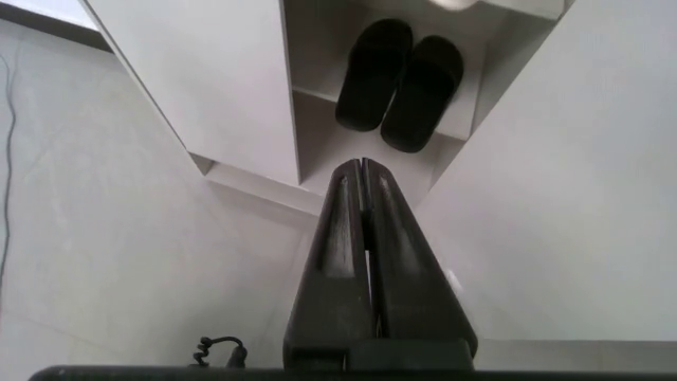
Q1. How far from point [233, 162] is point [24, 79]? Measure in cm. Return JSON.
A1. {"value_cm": 78.5}

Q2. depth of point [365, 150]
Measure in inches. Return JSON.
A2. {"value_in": 31.0}

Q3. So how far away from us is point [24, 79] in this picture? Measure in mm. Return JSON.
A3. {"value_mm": 1046}

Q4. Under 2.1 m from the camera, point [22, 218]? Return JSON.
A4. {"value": true}

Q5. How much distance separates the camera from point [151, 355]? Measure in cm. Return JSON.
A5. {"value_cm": 81.4}

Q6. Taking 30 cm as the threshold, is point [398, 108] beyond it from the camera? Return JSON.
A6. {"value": true}

